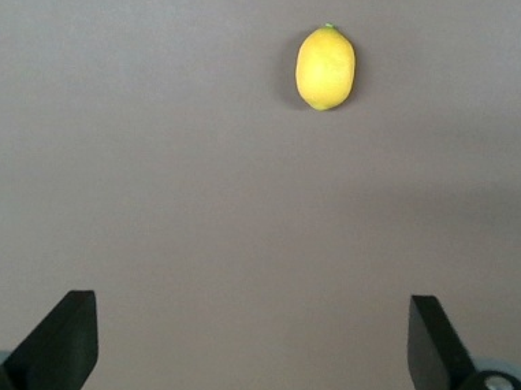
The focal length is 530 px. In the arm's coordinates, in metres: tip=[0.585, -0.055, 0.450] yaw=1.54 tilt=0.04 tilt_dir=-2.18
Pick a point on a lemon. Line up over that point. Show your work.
Lemon: pixel (327, 56)
Spot straight below the gripper: (293, 148)
Gap right in the picture ~ 0.039 m
Gap up in the picture ~ 0.102 m
Picture right, in the arm's axes = (cos(yaw), sin(yaw)) = (cos(1.54), sin(1.54)) = (0.031, 1.000)
Picture up, in the arm's axes = (-sin(yaw), cos(yaw)) = (-1.000, 0.031)
Move = gap right * picture right + gap up * picture up = 0.039 * (0.031, 1.000) + 0.102 * (-1.000, 0.031) = (-0.101, 0.042) m
Target = tip + move = (0.585, -0.055) + (-0.101, 0.042) = (0.484, -0.013) m
Distance to move = sqrt((-0.101)**2 + 0.042**2) = 0.109 m
Lined up before moving (within 0.02 m)? 0.109 >= 0.02, so no
